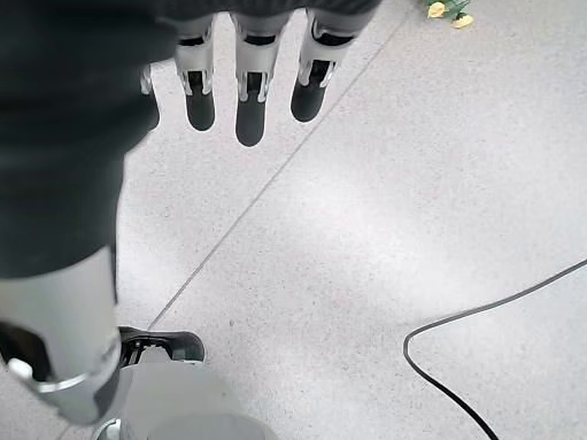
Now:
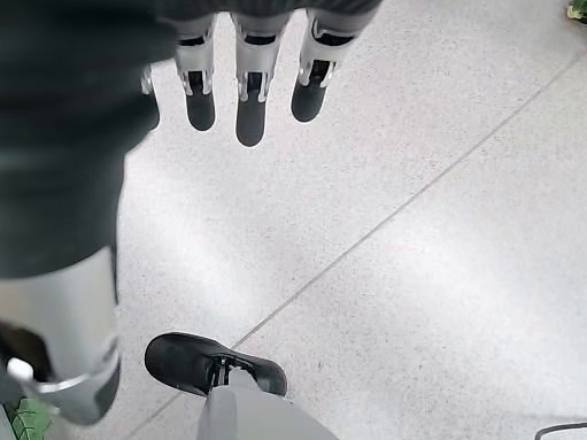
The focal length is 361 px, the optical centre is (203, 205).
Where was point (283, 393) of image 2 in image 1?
[200, 357]
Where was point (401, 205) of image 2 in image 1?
[280, 164]
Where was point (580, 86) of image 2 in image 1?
[410, 40]
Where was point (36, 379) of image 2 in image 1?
on the gripper
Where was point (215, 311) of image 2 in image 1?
[127, 297]
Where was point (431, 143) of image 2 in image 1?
hidden
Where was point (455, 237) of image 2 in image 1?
[327, 186]
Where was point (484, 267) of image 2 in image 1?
[352, 207]
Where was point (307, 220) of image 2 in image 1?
[201, 192]
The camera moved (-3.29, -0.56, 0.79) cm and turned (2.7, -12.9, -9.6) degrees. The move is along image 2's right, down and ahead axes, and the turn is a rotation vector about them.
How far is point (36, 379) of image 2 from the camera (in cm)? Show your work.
Same point in image 1: it moves with the camera, so can't triangulate
Depth: about 8.5 cm
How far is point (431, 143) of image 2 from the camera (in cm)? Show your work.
Same point in image 1: hidden, so can't triangulate
Depth: about 56.5 cm
